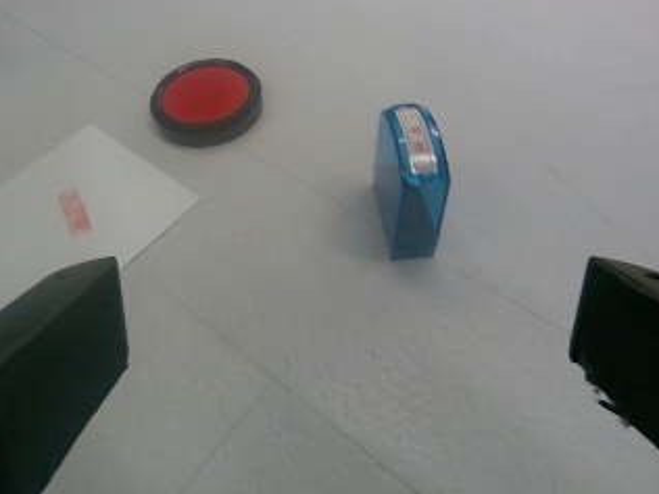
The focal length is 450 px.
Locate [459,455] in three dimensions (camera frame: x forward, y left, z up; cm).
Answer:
(17.5, -4.9, -7.9)

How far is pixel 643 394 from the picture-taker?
0.078 metres

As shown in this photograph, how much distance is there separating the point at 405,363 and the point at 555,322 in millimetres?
69

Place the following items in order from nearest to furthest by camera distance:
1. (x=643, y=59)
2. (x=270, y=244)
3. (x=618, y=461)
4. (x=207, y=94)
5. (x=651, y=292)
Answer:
(x=651, y=292)
(x=618, y=461)
(x=270, y=244)
(x=207, y=94)
(x=643, y=59)

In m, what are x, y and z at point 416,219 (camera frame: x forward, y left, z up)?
(0.196, -0.037, 0.012)

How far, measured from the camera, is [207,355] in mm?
198

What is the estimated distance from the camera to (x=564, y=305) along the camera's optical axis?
20.7cm

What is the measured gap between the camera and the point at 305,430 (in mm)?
180

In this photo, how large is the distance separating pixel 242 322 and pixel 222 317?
0.010 meters

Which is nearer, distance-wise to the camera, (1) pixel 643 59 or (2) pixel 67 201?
(2) pixel 67 201

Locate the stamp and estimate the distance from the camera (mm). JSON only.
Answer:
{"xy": [411, 182], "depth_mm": 179}

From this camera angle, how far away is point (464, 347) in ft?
0.648

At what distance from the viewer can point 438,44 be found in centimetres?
31.3

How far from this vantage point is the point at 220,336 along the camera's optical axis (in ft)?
0.665

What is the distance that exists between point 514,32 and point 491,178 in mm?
138

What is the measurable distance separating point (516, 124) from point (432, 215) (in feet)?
0.378

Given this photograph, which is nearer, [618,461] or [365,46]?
[618,461]

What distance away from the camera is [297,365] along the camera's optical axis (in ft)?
0.638
